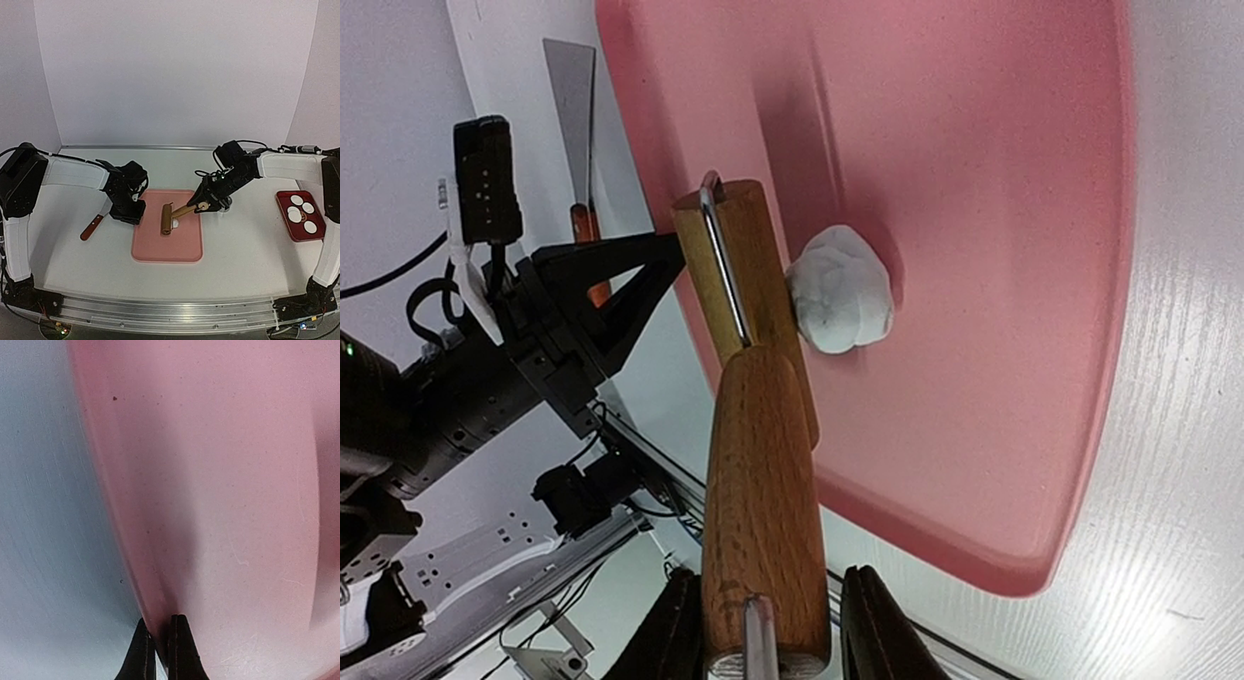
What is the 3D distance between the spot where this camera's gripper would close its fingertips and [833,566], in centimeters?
28.2

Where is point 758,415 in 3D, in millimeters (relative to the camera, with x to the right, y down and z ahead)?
(-6, 18, 118)

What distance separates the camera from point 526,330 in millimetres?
195

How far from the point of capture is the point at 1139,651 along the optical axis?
15.5 cm

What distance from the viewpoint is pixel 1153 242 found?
0.10 metres

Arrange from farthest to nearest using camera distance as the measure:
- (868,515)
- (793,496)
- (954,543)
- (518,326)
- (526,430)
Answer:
1. (526,430)
2. (868,515)
3. (954,543)
4. (518,326)
5. (793,496)

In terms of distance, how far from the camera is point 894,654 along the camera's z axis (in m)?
0.06

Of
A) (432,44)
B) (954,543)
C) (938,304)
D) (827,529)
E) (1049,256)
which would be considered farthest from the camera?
(432,44)

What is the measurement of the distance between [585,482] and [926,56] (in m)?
0.58

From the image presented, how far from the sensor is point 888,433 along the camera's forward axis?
21.6cm

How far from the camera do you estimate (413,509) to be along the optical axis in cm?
56.5

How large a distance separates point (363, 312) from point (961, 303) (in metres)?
0.67

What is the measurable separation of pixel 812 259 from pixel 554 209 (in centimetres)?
33.9

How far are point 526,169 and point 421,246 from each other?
235mm

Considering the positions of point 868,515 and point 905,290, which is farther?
point 868,515

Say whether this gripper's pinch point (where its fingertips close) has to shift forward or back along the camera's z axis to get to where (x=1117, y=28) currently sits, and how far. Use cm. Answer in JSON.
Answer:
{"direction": "back", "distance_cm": 1.7}

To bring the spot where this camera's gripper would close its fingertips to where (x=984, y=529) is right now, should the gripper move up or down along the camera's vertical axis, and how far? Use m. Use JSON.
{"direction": "down", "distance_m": 0.035}

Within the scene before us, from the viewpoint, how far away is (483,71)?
395mm

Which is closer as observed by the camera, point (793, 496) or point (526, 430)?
point (793, 496)

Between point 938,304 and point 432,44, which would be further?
point 432,44

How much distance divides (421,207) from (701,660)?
66.0 centimetres

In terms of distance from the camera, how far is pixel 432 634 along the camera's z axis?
59.7 centimetres

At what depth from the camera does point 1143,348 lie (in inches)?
4.38

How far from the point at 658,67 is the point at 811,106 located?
94 mm

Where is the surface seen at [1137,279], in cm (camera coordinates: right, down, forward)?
(9.4, -1.6, 10.5)

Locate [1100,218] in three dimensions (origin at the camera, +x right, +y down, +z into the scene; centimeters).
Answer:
(8.3, -3.2, 10.5)

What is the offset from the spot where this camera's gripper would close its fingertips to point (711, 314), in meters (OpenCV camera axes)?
(-0.023, -0.060, 0.054)
